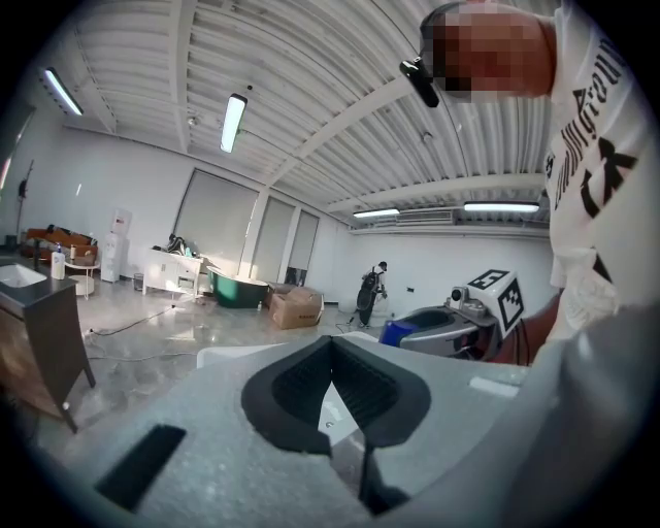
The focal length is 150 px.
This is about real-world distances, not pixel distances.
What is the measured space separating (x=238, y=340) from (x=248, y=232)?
2.570 meters

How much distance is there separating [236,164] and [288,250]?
2460 millimetres

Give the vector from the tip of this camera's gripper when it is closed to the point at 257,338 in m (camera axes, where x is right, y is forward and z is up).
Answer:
(-1.049, 1.848, -1.040)

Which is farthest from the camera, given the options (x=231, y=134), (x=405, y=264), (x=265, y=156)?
(x=405, y=264)

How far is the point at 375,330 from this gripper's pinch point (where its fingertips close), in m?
3.851

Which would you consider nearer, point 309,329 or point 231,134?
point 231,134

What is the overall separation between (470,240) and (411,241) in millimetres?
1522

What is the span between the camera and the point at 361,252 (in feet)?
17.228

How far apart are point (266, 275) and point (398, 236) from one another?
12.692 feet

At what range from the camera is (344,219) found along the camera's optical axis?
501.2cm

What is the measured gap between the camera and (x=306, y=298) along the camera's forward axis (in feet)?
9.294

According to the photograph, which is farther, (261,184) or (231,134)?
(261,184)

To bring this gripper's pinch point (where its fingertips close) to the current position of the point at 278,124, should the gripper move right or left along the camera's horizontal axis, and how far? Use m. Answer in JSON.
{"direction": "left", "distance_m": 0.748}

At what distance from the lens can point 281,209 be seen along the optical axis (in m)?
3.945

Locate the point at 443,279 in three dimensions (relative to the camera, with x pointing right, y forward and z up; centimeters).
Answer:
(275.1, 329.9, -44.4)

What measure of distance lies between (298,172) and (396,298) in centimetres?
402.6

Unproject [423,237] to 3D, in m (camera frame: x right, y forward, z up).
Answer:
(2.497, 3.829, 0.653)

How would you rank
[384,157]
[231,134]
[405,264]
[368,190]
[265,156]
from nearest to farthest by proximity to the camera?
[231,134]
[384,157]
[265,156]
[368,190]
[405,264]

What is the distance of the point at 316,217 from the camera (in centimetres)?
468.3

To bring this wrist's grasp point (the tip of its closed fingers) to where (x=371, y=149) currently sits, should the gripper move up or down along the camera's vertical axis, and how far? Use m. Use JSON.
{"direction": "up", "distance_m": 1.722}

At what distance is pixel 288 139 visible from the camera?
81.11 inches

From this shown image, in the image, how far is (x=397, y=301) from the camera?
406.1 centimetres

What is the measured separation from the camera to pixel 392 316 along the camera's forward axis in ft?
13.388

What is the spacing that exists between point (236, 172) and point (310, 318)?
11.596ft

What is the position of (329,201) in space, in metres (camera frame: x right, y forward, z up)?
(-0.039, 4.207, 1.694)

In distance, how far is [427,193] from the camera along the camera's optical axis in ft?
7.752

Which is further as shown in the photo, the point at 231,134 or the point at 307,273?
the point at 307,273
